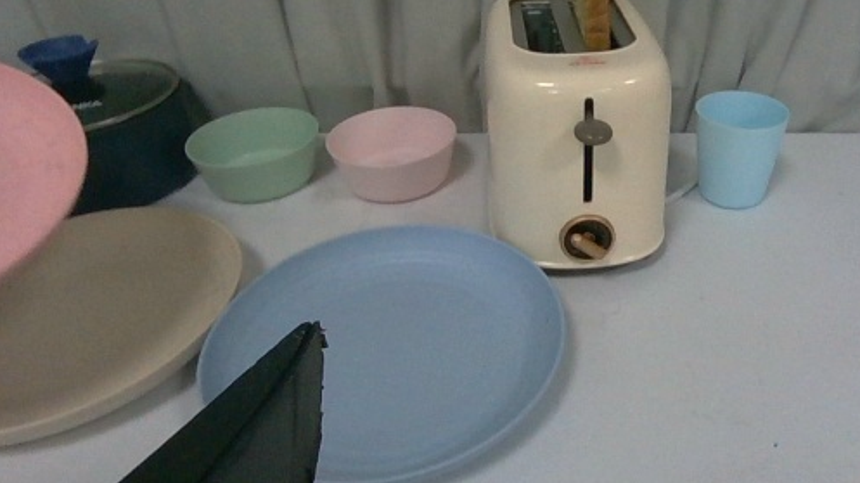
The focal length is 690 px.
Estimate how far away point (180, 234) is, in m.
0.551
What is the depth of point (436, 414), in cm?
40.4
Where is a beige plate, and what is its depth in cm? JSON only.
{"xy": [87, 310], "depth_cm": 49.1}
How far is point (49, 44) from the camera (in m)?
0.603
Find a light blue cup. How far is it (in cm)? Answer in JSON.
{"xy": [739, 148], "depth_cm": 55.9}
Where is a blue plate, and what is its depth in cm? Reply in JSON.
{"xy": [390, 347], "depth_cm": 45.4}
